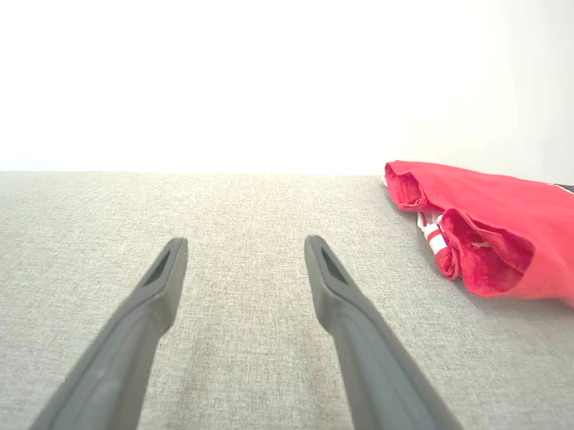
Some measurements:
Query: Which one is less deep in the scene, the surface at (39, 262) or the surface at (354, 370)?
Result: The surface at (354, 370).
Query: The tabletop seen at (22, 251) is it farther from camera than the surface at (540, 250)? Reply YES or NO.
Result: YES.
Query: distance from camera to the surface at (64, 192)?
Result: 27.7 cm.
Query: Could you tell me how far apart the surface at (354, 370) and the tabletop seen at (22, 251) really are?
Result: 23.7 cm.
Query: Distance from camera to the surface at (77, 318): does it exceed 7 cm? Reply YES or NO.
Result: YES.
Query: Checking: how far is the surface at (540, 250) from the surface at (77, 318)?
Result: 24.4 cm.
